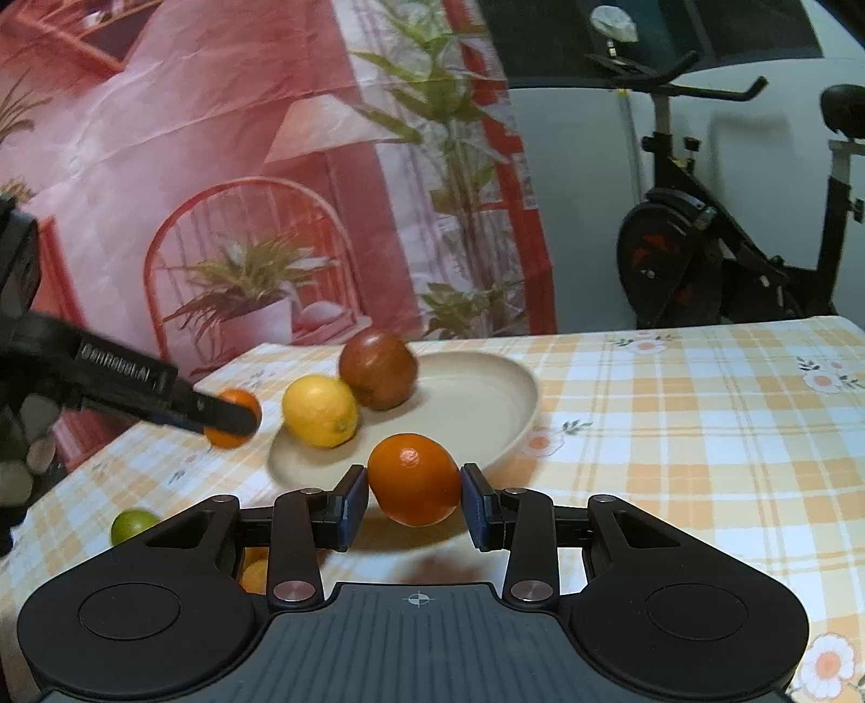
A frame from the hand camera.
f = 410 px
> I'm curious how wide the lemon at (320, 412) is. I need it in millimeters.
roughly 58 mm
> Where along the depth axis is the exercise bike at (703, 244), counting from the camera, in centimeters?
roughly 86.1 cm
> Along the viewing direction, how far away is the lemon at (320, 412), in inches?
roughly 10.9 in
